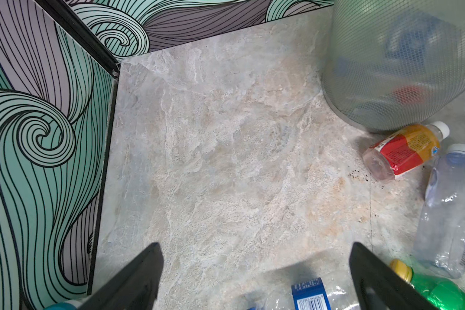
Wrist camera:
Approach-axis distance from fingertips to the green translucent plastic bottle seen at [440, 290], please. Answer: 0.075 m.
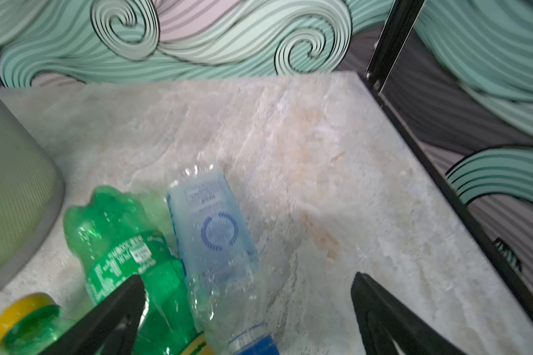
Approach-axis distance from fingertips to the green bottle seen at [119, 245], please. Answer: 0.051 m.
